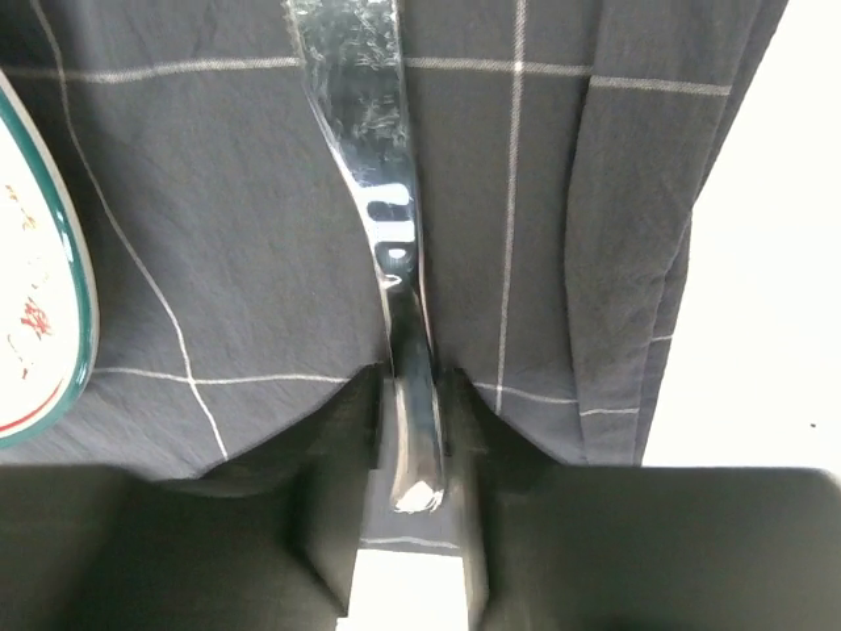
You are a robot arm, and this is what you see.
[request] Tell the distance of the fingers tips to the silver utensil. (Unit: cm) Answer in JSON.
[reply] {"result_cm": 9.0}
